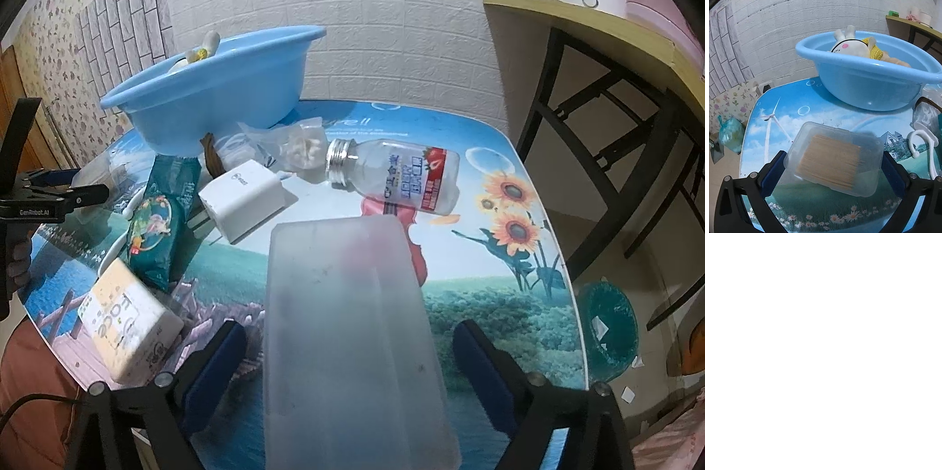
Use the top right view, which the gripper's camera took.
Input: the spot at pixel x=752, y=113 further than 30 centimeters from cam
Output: no
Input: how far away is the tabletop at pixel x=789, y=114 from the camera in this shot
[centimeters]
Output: I'd say 18.1 centimeters.
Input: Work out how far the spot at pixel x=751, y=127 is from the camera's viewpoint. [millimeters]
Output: The spot at pixel x=751, y=127 sits about 176 millimeters away.
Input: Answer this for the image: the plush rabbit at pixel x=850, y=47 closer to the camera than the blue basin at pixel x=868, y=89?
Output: no
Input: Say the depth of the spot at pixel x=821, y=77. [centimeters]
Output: That's 16.2 centimeters.
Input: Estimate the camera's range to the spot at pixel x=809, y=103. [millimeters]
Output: The spot at pixel x=809, y=103 sits about 192 millimeters away.
